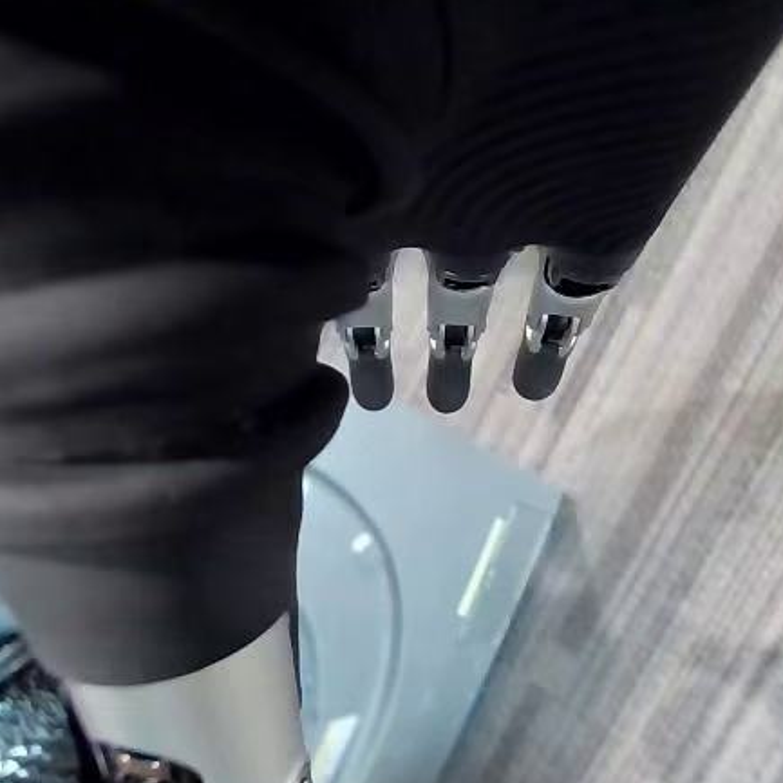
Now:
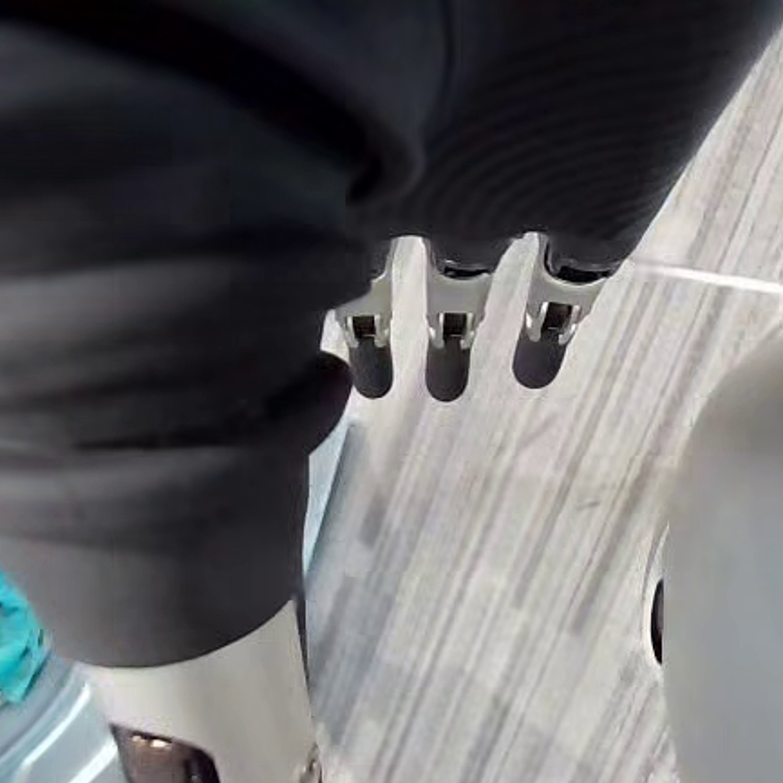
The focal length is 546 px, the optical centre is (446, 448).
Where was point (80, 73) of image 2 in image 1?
on the gripper
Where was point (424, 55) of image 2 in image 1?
on the gripper
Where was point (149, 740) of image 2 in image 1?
on the gripper
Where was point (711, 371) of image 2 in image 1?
out of view
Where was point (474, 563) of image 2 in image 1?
[744, 707]
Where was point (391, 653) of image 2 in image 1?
out of view
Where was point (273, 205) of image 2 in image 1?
on the gripper
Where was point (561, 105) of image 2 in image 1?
on the gripper
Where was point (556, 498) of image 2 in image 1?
out of view
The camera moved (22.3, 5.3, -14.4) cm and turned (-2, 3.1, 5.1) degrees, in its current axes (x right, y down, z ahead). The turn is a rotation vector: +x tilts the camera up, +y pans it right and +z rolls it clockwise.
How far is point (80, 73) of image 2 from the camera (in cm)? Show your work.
In image 1: it moves with the camera, so can't triangulate
Estimated depth ≈ 3.7 cm
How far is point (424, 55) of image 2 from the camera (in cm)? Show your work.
In image 1: it moves with the camera, so can't triangulate
Estimated depth ≈ 4.8 cm
